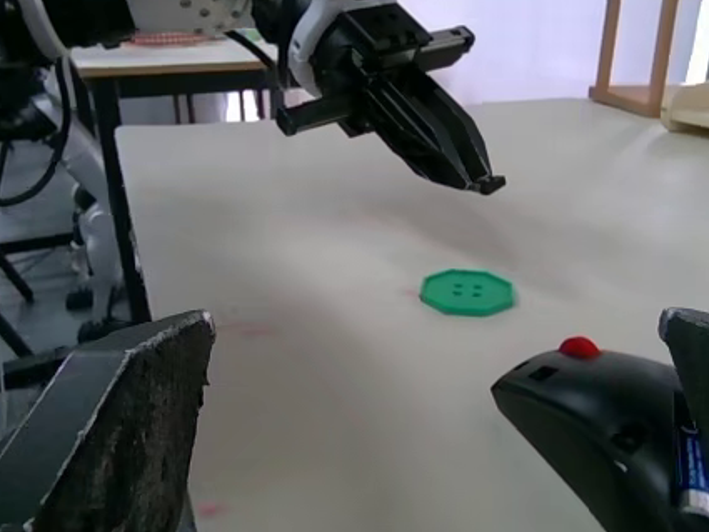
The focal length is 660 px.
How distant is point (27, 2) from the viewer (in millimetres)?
347

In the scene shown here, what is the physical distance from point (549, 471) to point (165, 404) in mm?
167

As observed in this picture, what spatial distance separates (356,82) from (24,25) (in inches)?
7.05

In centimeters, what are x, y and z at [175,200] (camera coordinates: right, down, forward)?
(-13.0, -4.7, 48.7)

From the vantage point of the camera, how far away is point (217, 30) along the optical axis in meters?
0.388

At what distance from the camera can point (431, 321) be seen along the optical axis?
31.0 centimetres

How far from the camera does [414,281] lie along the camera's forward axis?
0.350 metres

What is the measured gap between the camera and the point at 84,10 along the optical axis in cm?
36.1

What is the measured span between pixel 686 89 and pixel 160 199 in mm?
584

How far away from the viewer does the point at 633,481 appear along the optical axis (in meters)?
0.174

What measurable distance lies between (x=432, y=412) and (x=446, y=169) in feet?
0.464

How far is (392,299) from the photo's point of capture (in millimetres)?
330

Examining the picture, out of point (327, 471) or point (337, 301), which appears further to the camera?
point (337, 301)

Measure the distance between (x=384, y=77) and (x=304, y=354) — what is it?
0.489ft

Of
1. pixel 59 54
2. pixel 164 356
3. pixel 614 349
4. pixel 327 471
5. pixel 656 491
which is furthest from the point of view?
pixel 59 54

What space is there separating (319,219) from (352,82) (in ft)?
0.397

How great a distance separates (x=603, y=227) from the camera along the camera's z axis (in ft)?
1.414

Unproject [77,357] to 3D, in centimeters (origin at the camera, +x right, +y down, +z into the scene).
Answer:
(-3.1, 1.0, 7.4)

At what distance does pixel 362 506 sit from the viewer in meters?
0.198

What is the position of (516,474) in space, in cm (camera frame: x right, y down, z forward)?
(5.3, 6.8, 21.2)

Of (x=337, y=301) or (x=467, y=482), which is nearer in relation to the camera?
(x=467, y=482)

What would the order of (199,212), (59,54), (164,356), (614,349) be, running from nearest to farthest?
1. (164,356)
2. (614,349)
3. (59,54)
4. (199,212)

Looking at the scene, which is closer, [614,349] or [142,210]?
[614,349]
